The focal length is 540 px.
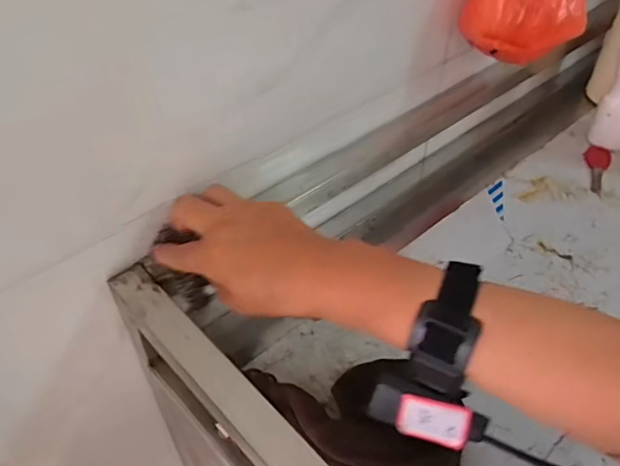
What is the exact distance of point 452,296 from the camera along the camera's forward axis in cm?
30.4

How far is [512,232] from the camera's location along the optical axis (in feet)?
1.785

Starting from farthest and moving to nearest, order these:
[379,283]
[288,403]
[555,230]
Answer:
1. [555,230]
2. [288,403]
3. [379,283]

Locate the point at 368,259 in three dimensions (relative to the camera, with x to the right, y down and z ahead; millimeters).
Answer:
(36, 17, 330)

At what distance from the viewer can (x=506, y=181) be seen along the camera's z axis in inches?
23.52

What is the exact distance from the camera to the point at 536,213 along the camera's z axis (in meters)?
0.559

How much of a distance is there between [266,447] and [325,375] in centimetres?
12.7

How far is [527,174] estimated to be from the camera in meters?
0.603

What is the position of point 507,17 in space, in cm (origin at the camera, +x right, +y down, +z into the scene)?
(16.7, -18.0, 45.4)

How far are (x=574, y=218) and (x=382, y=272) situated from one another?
0.333m

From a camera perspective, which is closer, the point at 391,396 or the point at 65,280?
the point at 391,396

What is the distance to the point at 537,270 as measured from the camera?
0.506m

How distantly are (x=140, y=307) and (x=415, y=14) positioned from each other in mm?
329

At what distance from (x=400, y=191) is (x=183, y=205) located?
12.14 inches

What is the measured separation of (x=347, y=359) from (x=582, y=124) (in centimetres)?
45.7

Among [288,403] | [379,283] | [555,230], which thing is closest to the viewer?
[379,283]

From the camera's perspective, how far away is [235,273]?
343 millimetres

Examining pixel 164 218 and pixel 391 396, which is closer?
pixel 391 396

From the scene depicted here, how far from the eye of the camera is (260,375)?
0.425 meters

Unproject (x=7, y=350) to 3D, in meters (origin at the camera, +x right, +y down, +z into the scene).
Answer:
(-0.204, 0.080, 0.377)

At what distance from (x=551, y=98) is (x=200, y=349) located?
629mm

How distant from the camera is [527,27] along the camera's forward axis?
1.497 ft

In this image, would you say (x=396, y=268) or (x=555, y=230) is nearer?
(x=396, y=268)
